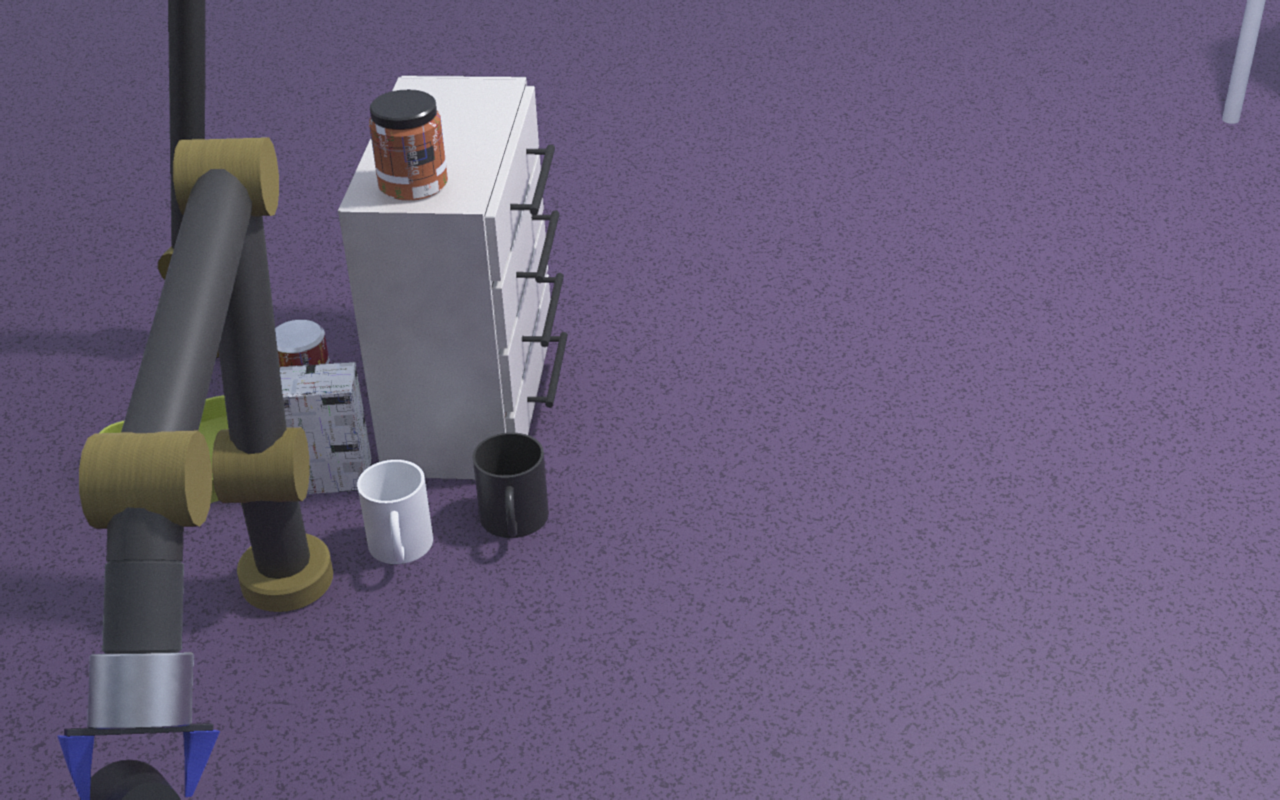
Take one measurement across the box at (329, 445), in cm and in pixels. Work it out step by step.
Actual size ~ 16.7 cm
Endpoints: (316, 365), (337, 491)
Size in pixels = sqrt((337 - 316)**2 + (491 - 365)**2) = 128 px
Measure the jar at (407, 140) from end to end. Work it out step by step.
Actual size ~ 12.3 cm
Endpoints: (401, 90), (414, 199)
Size in pixels = sqrt((414 - 401)**2 + (199 - 90)**2) = 110 px
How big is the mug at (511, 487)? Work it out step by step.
Actual size ~ 13.1 cm
Endpoints: (505, 433), (517, 537)
Size in pixels = sqrt((517 - 505)**2 + (537 - 433)**2) = 105 px
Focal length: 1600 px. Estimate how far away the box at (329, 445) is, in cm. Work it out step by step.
Distance from the camera = focal length * actual size / size in pixels = 1600 * 16.7 / 128 = 208.8 cm
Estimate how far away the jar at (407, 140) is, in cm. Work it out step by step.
Distance from the camera = focal length * actual size / size in pixels = 1600 * 12.3 / 110 = 178.9 cm
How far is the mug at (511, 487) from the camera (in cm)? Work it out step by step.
Distance from the camera = focal length * actual size / size in pixels = 1600 * 13.1 / 105 = 199.6 cm
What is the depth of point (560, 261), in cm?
245.4
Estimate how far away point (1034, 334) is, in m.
2.263
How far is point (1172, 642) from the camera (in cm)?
178.3
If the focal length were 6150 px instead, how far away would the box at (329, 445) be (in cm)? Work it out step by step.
Distance from the camera = focal length * actual size / size in pixels = 6150 * 16.7 / 128 = 802.4 cm
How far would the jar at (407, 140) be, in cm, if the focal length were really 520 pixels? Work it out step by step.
Distance from the camera = focal length * actual size / size in pixels = 520 * 12.3 / 110 = 58.1 cm
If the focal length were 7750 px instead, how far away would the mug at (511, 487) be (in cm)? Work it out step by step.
Distance from the camera = focal length * actual size / size in pixels = 7750 * 13.1 / 105 = 966.9 cm
